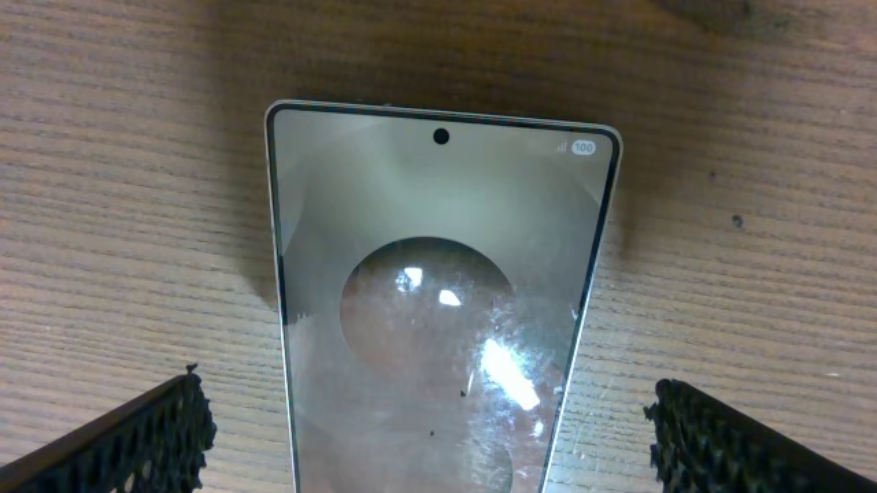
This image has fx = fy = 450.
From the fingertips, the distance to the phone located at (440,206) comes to 44 mm.
